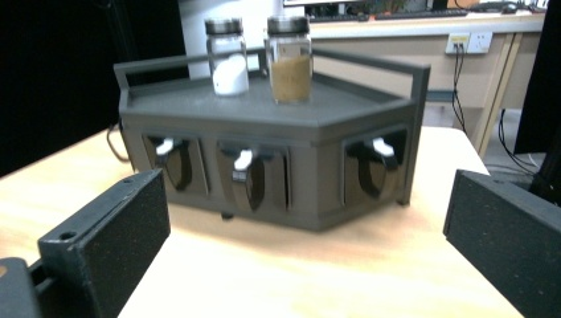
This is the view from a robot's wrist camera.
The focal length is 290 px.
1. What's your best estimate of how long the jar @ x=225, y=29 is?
About 0.112 metres.
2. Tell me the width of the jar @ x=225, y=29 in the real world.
About 0.059 metres.
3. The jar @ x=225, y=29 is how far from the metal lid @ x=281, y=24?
About 0.103 metres.
